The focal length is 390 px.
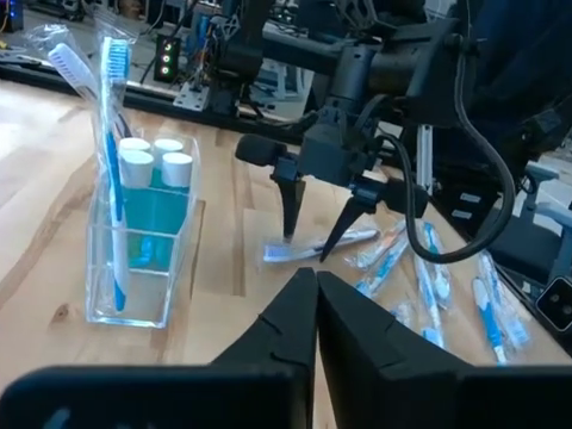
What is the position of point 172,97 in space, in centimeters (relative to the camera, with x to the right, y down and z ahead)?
(-20.7, -21.3, 69.9)

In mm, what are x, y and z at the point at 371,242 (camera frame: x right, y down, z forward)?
(99, 33, 451)

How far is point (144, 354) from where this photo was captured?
0.23 m

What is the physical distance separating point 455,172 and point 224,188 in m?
0.56

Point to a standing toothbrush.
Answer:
(113, 162)

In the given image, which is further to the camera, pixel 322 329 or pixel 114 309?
pixel 114 309

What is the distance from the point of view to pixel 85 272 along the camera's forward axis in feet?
0.91

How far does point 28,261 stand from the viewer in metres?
0.27

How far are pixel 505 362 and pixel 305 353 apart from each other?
316 millimetres

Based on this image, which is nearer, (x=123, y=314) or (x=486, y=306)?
(x=123, y=314)

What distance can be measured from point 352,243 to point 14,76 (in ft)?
1.93

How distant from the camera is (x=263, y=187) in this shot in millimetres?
510

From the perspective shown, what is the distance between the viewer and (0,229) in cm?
29.1

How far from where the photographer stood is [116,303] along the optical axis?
238 mm

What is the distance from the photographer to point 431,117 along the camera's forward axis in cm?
30.3

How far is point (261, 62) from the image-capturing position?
2.083 feet

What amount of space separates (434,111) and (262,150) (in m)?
0.16

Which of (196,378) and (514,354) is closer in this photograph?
(196,378)
